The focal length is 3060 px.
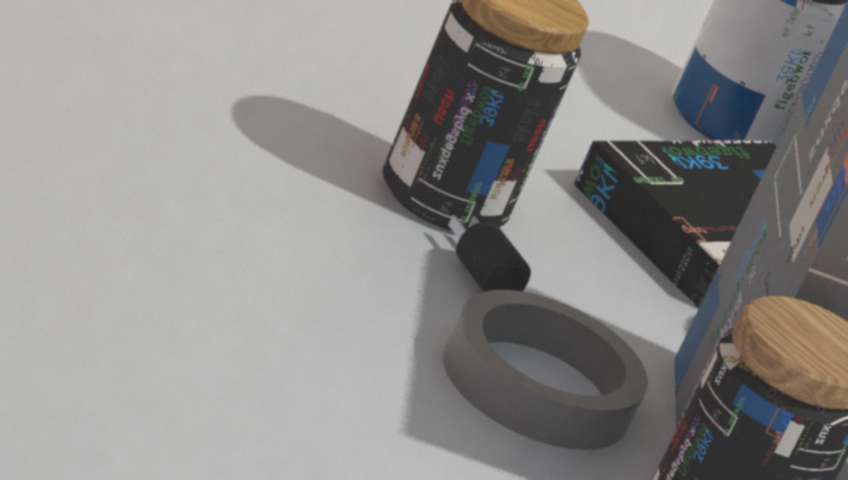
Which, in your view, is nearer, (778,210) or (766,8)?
(778,210)

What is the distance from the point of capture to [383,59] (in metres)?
1.772

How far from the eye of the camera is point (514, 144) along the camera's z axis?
5.227 feet

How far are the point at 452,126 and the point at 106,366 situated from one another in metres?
0.283

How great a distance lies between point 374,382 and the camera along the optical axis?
57.42 inches

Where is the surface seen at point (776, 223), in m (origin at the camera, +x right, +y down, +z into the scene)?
(0.169, -0.008, 1.469)

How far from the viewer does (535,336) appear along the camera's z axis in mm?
1540

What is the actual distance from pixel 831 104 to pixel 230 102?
14.29 inches

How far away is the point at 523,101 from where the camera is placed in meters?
1.579

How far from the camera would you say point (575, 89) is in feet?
6.019

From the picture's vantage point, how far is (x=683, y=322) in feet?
5.340

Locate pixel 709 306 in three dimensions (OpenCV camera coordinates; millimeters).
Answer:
(144, 34, 1549)

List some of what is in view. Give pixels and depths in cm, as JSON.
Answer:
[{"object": "jar", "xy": [483, 108], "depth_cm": 157.9}, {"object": "charger", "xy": [490, 256], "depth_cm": 156.2}]

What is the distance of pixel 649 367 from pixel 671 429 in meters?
0.055

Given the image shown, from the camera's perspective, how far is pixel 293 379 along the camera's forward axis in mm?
1434

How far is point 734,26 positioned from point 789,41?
0.034 m

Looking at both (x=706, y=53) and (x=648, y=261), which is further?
(x=706, y=53)
